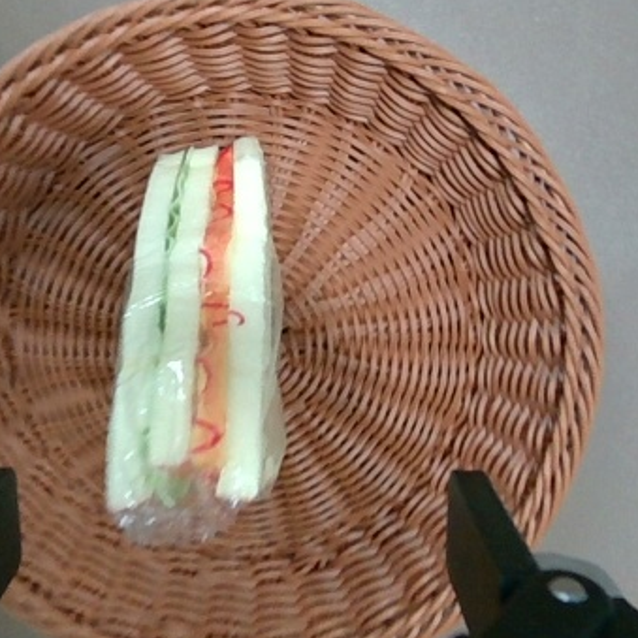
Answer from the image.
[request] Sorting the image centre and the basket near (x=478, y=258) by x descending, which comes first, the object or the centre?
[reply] the object
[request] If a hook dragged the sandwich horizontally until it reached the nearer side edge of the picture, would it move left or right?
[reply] left
